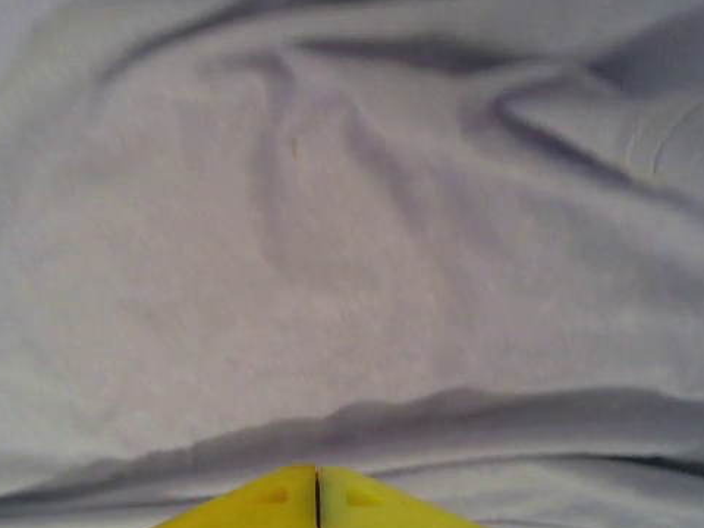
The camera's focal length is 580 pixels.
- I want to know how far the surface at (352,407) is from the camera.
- 20.1 centimeters.
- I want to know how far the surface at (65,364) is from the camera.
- 22.9 centimeters.
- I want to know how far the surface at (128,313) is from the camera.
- 21.0 centimeters.
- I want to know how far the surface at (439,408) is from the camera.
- 19.2 centimeters.
